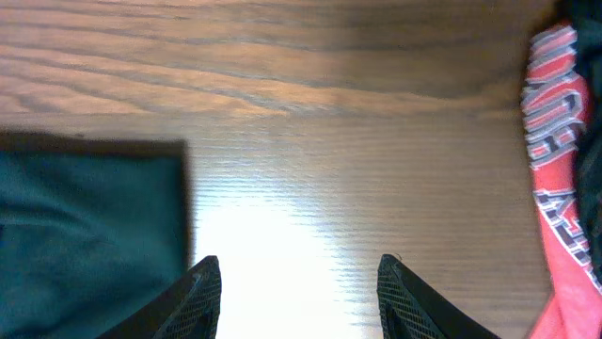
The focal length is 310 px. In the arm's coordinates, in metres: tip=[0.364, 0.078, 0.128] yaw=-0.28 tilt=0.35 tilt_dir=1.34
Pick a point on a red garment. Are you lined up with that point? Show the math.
Red garment: at (555, 93)
Spot straight below the gripper: (302, 198)
Error right in the image ≈ 0.172 m
Error up in the image ≈ 0.079 m
Image right, in the arm's axes = (cos(yaw), sin(yaw)) = (cos(-0.28), sin(-0.28)) = (0.961, -0.276)
Image up, in the arm's axes = (-sin(yaw), cos(yaw)) = (0.276, 0.961)
Move = error right × image right + error up × image up = 0.172 × (0.961, -0.276) + 0.079 × (0.276, 0.961) = (0.187, 0.028) m
Goal = tip + move = (0.364, 0.078) + (0.187, 0.028) = (0.551, 0.106) m
Length of the move = √(0.187² + 0.028²) = 0.189 m
Lined up (within 0.02 m)? 0.189 ≥ 0.02, so no
